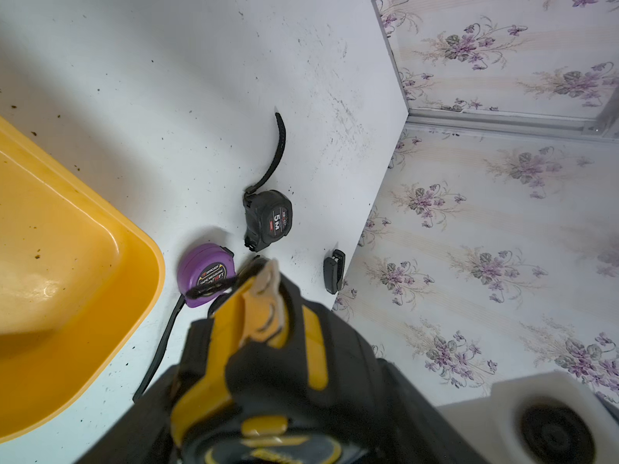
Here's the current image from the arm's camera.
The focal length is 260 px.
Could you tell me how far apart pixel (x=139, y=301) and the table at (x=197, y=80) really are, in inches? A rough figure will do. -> About 8 inches.
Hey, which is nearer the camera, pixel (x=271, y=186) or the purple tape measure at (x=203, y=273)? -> The purple tape measure at (x=203, y=273).
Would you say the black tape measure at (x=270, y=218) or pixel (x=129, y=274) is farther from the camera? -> The black tape measure at (x=270, y=218).
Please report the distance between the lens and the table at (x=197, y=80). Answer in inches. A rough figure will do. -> About 10 inches.
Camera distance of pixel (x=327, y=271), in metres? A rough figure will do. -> About 0.61 metres.
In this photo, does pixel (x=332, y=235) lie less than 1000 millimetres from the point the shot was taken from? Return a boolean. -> True
